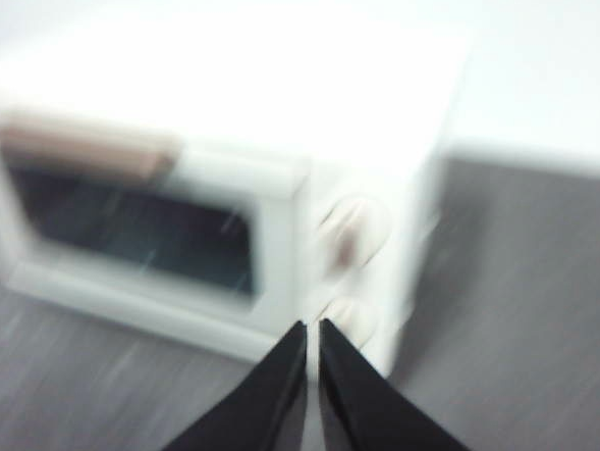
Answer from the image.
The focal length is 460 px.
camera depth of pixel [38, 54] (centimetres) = 40.0
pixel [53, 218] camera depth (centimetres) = 37.5
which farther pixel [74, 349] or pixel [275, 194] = pixel [74, 349]
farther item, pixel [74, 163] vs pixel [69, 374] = pixel [69, 374]
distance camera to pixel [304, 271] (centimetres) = 29.7
